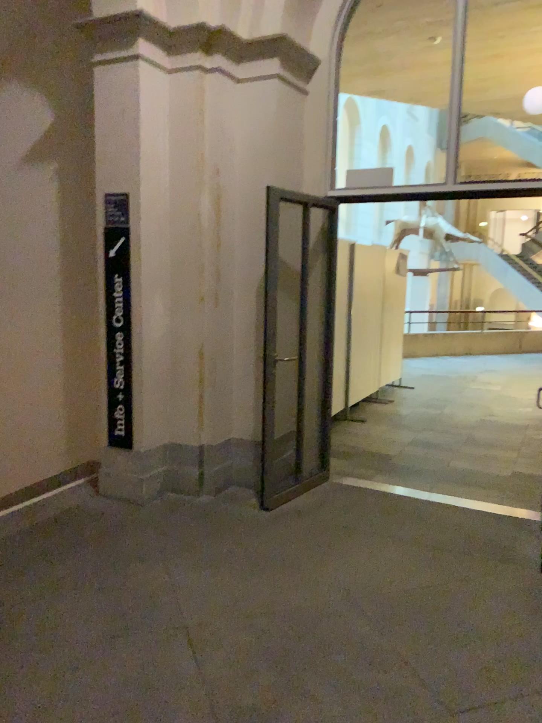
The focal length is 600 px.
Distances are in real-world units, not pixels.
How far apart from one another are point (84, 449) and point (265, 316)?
1.82m

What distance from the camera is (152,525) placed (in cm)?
377

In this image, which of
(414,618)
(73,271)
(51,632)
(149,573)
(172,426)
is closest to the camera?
(51,632)

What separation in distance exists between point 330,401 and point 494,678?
8.68 ft

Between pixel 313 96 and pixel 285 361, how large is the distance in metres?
1.94

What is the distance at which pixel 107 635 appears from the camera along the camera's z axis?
104 inches

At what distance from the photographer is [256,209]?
4.28 metres

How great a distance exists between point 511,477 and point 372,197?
2.43 metres

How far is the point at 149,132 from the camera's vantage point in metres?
3.94

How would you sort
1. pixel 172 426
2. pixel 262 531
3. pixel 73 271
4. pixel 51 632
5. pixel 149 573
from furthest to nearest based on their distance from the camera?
pixel 73 271
pixel 172 426
pixel 262 531
pixel 149 573
pixel 51 632

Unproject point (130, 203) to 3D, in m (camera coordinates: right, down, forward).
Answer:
(-0.94, -1.03, 3.97)

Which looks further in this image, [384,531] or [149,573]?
[384,531]

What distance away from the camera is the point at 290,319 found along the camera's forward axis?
4.55 meters

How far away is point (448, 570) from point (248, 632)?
1.23 m

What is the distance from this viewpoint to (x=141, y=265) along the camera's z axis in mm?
4094

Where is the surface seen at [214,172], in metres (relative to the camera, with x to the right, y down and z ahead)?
(-0.39, -1.27, 4.08)

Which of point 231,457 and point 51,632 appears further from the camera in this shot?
point 231,457

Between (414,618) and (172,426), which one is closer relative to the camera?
(414,618)

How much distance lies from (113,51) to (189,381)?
2187 mm

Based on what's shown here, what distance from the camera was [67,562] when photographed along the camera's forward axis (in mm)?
3268

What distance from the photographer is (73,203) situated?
15.0 feet

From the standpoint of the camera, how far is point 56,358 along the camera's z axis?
15.0 ft

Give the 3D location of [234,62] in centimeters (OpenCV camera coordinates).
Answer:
(-25, -199, 403)
